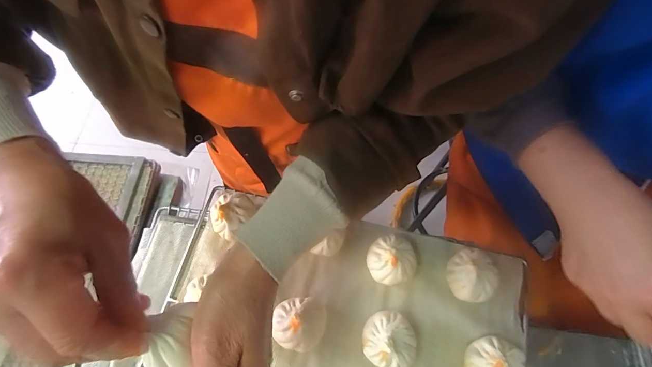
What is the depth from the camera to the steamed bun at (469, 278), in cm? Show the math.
Opposite edges: (471, 247), (471, 303)
True span across the line of sight ≈ 6.0 cm
Span in pixels = 303 − 247 = 56 px
Focal length ≈ 340 px
Depth = focal length × true span ÷ span in pixels = 340 × 6.0 ÷ 56 = 36.4 cm
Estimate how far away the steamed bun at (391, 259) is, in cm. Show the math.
Opposite edges: (391, 233), (391, 285)
True span across the line of sight ≈ 5.8 cm
Span in pixels = 285 − 233 = 52 px
Depth = focal length × true span ÷ span in pixels = 340 × 5.8 ÷ 52 = 37.9 cm
